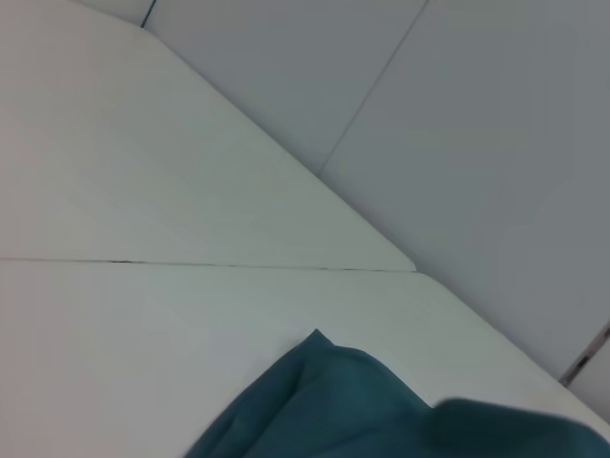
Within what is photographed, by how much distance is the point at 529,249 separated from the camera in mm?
830

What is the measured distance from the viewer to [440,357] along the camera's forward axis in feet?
2.181

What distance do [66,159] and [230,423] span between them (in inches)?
10.94

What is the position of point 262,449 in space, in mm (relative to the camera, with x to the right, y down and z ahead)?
(-21, 110, 376)

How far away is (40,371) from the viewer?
35.1 centimetres

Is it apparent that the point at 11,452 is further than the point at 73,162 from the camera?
No

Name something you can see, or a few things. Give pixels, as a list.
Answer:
- shirt (388, 454)

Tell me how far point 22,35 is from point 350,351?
508 mm

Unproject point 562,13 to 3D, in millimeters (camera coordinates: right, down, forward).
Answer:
(271, -228, 819)

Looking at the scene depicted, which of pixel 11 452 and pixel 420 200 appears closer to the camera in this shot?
pixel 11 452

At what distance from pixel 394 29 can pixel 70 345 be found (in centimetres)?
66.1

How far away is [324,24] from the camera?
0.977 m

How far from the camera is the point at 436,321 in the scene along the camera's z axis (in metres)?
0.745

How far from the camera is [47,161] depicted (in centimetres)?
55.5

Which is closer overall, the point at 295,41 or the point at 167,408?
the point at 167,408

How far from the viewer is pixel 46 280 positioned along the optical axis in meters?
0.419

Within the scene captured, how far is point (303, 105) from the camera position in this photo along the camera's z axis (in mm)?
994

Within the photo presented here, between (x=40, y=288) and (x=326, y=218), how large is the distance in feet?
1.513
